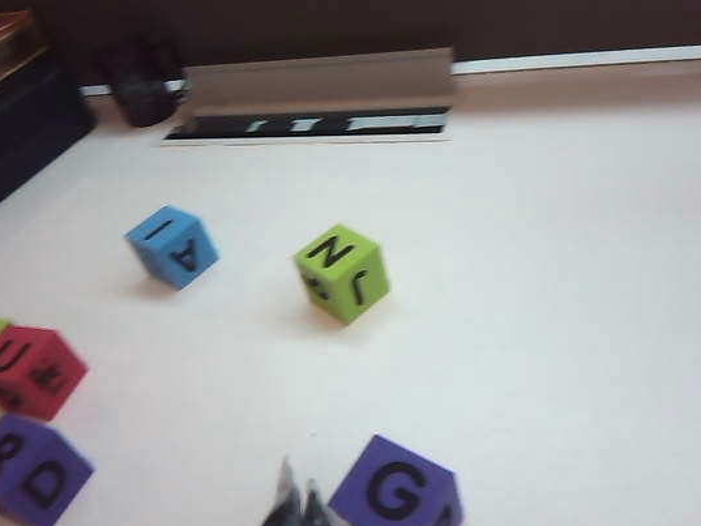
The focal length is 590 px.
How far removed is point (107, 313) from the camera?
0.545m

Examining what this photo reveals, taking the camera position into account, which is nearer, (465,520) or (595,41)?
(465,520)

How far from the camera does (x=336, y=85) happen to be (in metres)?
0.763

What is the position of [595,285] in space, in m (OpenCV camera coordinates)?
(0.186, 0.017, 0.450)

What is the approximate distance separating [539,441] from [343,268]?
181 millimetres

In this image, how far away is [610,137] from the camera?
0.587 metres

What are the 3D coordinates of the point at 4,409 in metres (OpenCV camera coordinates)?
(-0.274, 0.116, 0.475)

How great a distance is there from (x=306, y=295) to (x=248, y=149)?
0.940 ft

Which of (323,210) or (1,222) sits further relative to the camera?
(1,222)

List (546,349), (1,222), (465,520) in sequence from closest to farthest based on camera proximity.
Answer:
(465,520) → (546,349) → (1,222)

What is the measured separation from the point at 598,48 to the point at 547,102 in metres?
0.088

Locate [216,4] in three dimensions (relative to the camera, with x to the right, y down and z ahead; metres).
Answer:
(-0.171, -0.330, 0.766)

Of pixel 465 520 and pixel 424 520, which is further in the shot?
pixel 465 520

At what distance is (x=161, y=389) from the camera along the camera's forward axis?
1.518ft

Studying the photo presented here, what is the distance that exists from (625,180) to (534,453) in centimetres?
29.1

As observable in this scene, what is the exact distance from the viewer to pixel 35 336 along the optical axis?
0.462 m

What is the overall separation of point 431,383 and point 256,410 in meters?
0.127

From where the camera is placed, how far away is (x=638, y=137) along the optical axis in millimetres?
577

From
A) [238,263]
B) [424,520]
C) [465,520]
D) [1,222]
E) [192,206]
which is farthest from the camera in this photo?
[1,222]

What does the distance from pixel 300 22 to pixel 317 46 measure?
35 millimetres

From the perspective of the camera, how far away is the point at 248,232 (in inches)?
23.47

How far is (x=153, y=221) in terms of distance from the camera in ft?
1.802

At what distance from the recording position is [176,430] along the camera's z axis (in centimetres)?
43.1
